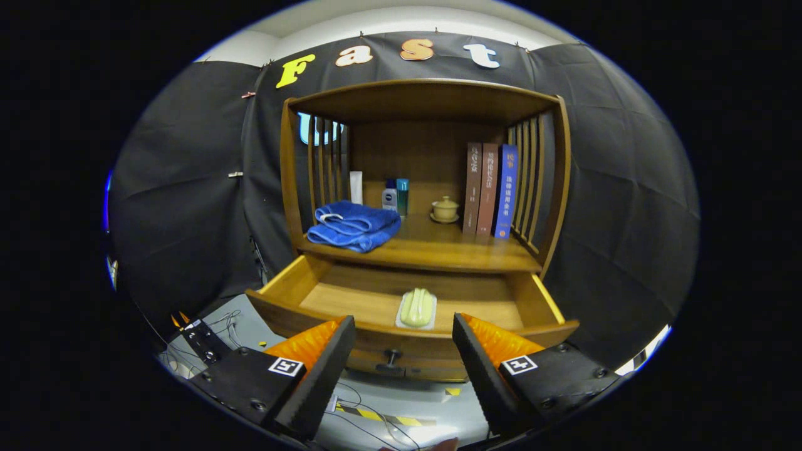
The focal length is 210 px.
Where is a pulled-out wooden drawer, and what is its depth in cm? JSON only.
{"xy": [375, 300], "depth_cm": 42.9}
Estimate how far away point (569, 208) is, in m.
0.717
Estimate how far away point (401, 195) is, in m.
0.611
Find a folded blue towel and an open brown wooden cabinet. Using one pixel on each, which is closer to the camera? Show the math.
Folded blue towel: at (354, 225), depth ≈ 44.5 cm
Open brown wooden cabinet: at (426, 101), depth ≈ 36.7 cm
Comparison: 36.7 < 44.5
Answer: open brown wooden cabinet
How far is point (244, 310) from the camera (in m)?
0.866
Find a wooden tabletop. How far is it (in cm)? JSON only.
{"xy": [438, 250], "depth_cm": 43.2}
